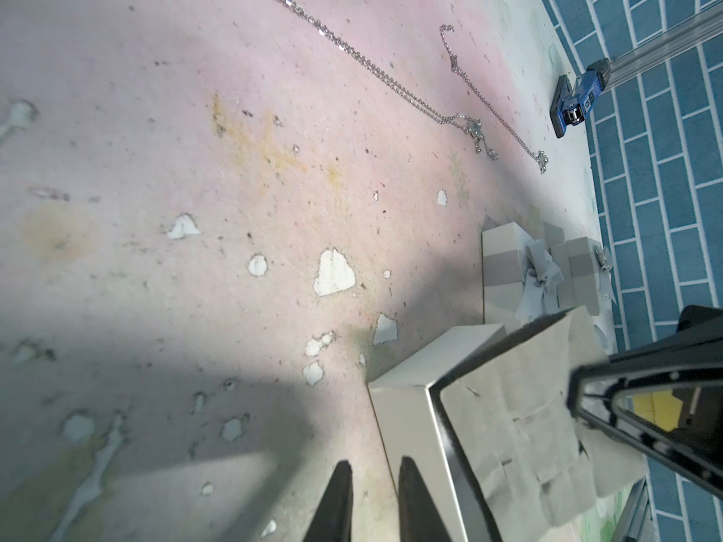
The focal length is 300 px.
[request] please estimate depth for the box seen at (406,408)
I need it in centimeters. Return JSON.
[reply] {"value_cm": 10.9}
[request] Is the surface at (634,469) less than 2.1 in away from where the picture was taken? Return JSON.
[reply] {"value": false}
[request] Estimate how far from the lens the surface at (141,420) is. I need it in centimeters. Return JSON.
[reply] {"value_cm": 7.5}
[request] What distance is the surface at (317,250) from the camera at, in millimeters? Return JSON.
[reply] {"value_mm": 118}
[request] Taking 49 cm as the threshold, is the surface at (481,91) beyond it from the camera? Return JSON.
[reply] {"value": false}
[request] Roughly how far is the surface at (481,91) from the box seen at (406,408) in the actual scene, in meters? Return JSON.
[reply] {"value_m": 0.250}
